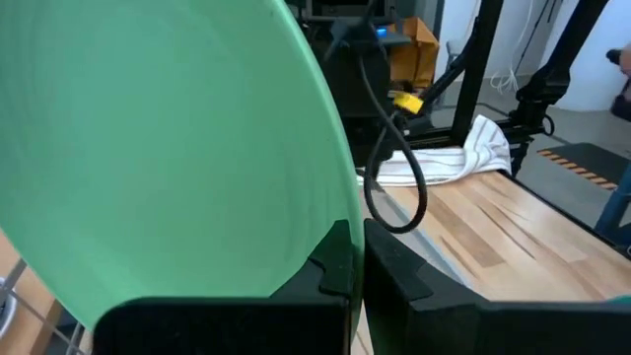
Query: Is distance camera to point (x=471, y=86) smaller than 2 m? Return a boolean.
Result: true
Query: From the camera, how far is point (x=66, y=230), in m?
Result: 0.17 m
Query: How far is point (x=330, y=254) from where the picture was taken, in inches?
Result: 3 in
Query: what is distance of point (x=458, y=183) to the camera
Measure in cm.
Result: 67 cm
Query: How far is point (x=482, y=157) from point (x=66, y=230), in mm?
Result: 770 mm
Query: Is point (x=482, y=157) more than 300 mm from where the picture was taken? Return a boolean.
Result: true
